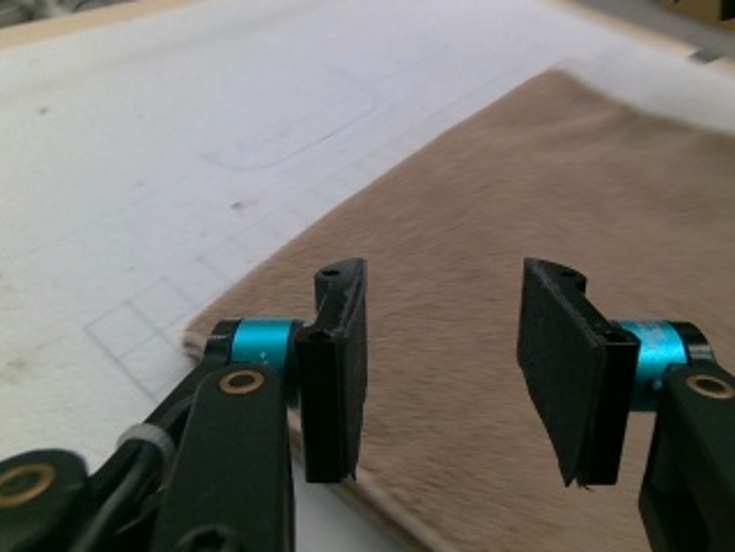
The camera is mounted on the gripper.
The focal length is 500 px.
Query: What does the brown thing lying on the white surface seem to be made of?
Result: It seems to be made of soft, fuzzy fabric.
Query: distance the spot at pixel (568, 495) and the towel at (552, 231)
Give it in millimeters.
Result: ~157 mm
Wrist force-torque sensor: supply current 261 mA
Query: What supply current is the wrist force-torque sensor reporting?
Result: The wrist force-torque sensor is reporting a supply current of 261 mA.
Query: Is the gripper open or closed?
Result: The gripper is open.
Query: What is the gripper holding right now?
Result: The gripper isn't holding anything.
